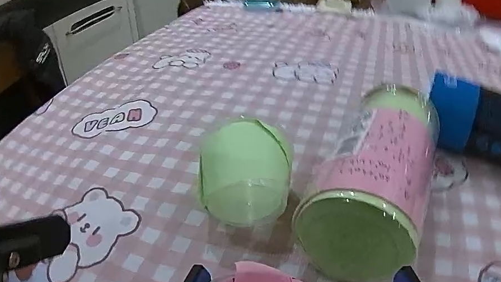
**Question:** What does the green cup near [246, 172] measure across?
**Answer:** 0.057 meters

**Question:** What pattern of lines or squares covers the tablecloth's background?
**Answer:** Pink and white gingham checks

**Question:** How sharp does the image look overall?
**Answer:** Slightly blurry and soft

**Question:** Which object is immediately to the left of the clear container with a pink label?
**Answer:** A small cup-shaped object with a green lining or wrap is to its left.

